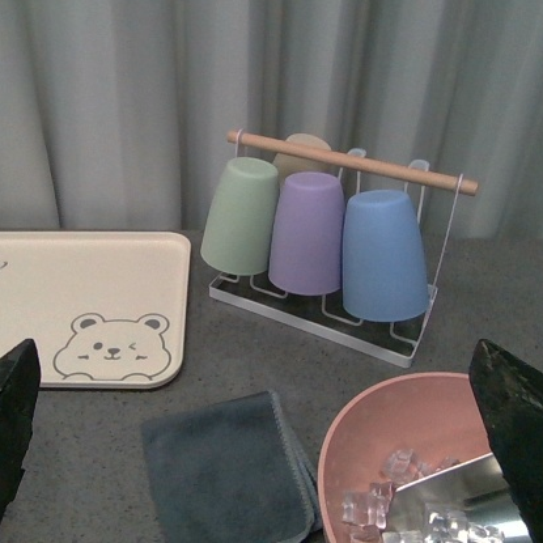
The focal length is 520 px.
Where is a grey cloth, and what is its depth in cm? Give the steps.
Pixel: (229, 467)
Opposite edges: (153, 499), (307, 460)
Size in pixels = √((307 - 153)² + (499 - 460)²) = 159 px
Actual size ≈ 12.3 cm
Distance from the camera = focal length × actual size / size in pixels = 520 × 12.3 / 159 = 40.2 cm
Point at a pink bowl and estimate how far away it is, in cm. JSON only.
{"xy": [427, 412], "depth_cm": 37.6}
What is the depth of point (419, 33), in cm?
61.0
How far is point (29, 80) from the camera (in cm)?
64.6
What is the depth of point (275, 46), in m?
0.652
